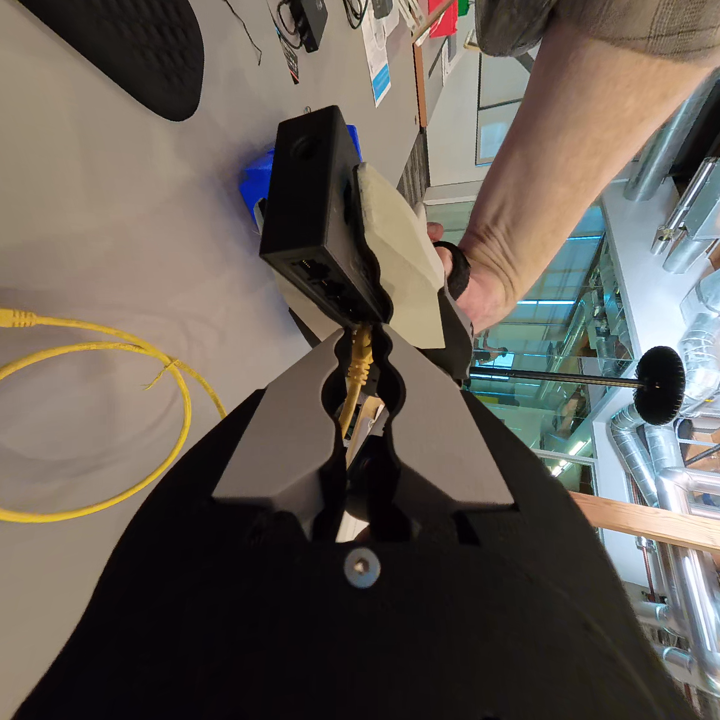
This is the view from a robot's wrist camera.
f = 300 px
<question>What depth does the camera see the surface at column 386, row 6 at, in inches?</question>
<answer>34.6 inches</answer>
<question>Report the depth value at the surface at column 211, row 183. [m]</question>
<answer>0.359 metres</answer>
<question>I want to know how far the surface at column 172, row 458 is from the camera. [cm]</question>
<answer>31.9 centimetres</answer>
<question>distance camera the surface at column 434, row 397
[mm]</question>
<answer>91 millimetres</answer>
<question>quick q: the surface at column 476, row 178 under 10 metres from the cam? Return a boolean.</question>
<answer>True</answer>
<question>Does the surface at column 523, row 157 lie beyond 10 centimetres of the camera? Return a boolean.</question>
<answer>True</answer>
